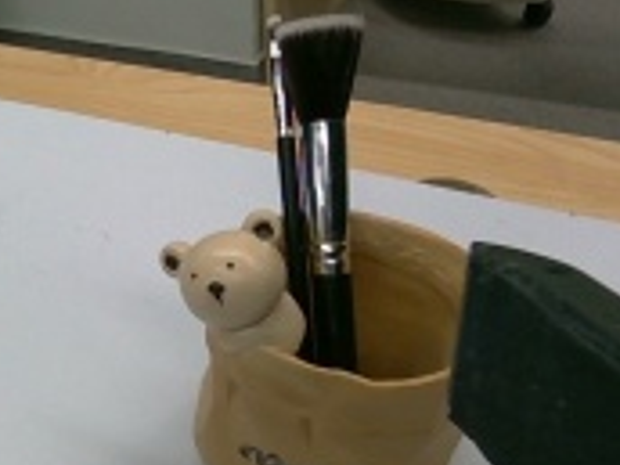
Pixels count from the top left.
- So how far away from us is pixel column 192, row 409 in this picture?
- 28.5cm.
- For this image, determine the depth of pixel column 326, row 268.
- 23.8cm.
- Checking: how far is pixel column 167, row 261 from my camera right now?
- 21.2cm.
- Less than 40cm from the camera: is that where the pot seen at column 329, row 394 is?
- Yep.
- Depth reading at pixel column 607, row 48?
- 176.9cm.
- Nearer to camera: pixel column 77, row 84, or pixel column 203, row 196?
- Pixel column 203, row 196.
